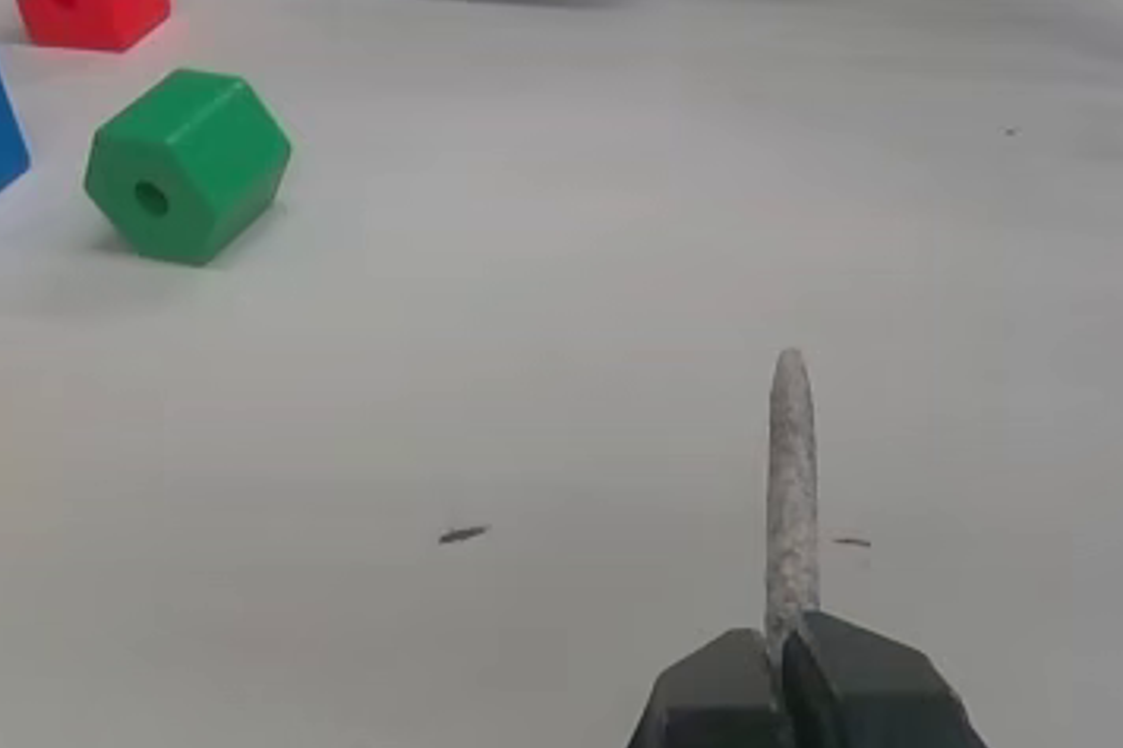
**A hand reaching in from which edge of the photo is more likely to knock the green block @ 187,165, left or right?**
Left

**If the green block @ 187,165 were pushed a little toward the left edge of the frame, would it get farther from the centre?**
Yes

